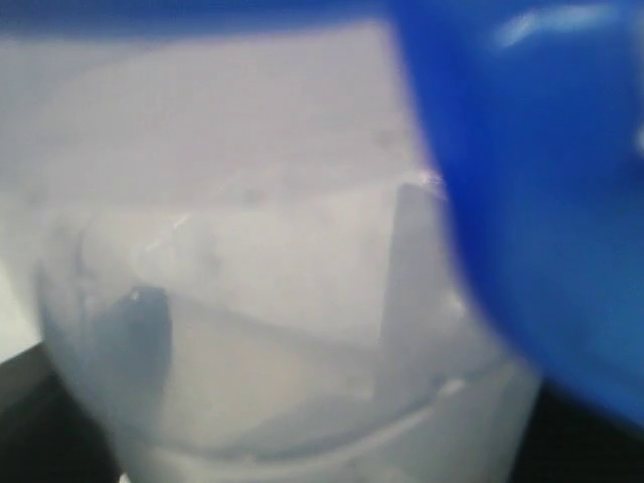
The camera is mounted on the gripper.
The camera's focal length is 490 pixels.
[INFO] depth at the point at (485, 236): 24.6 centimetres
